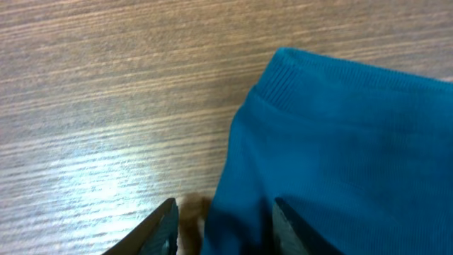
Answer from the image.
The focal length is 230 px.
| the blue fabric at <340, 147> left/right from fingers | 2.0 inches right |
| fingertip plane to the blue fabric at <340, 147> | 0.7 inches |
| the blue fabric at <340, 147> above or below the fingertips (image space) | above |
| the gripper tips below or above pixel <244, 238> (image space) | above |
